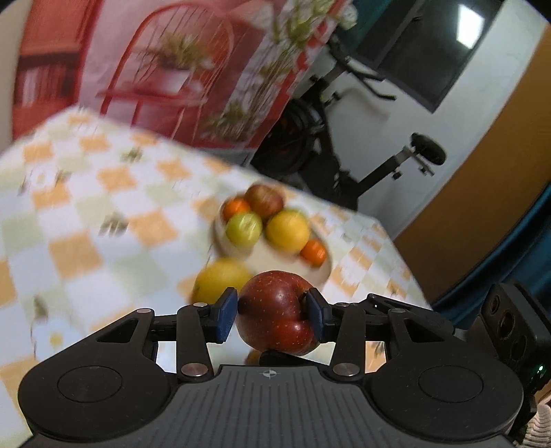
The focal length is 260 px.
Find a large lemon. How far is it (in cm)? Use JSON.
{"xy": [220, 279], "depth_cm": 24.6}
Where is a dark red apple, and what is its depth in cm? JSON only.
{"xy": [276, 312], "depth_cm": 13.9}
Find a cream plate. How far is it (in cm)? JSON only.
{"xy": [320, 272], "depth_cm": 39.6}
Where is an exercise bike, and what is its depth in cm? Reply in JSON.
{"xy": [326, 166], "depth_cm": 134.4}
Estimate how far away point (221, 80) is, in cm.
88.8
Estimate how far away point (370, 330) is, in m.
0.096
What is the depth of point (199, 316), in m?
0.102
